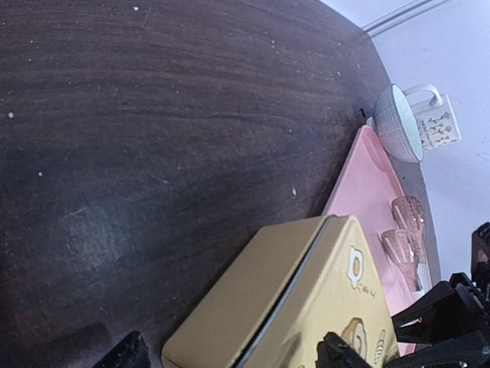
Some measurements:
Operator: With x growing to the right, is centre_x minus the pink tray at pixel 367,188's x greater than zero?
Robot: no
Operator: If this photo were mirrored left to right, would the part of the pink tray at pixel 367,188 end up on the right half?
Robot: no
